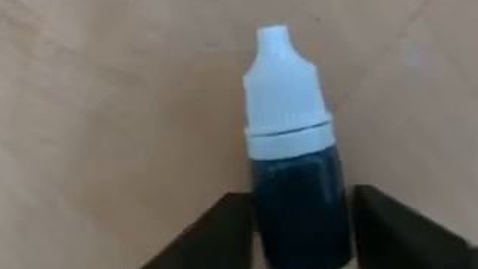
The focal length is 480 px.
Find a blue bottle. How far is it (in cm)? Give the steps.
Position in the image: (302, 214)
Opposite edges: (249, 157), (334, 144)
Apparent size = √((334 − 249)² + (157 − 144)²) = 86 px
True size ≈ 1.7 cm
Distance = focal length × true size ÷ apparent size = 480 × 1.7 ÷ 86 = 9.5 cm
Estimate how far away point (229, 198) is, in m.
0.10
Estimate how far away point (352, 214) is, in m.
0.10
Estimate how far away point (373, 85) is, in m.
0.10
